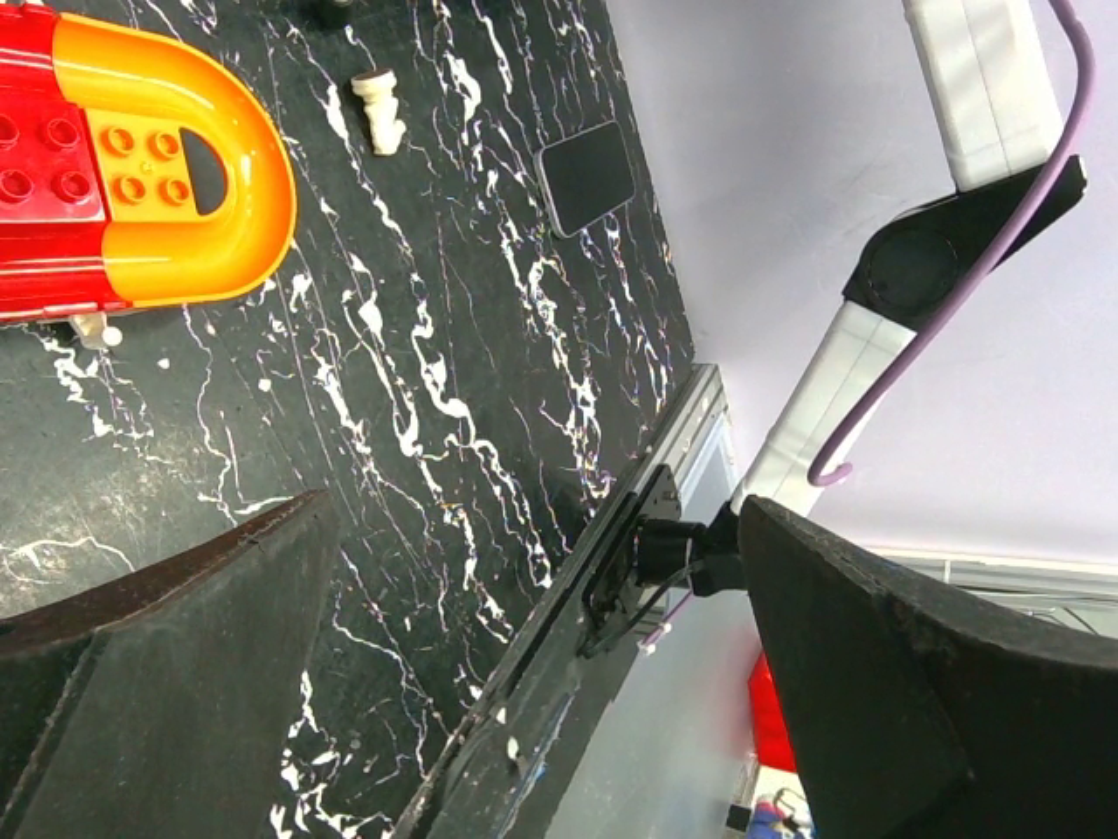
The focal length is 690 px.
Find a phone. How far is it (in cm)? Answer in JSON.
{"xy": [584, 170], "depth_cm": 58.3}
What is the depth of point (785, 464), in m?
0.527
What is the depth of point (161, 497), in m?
0.287
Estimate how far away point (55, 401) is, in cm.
25.5
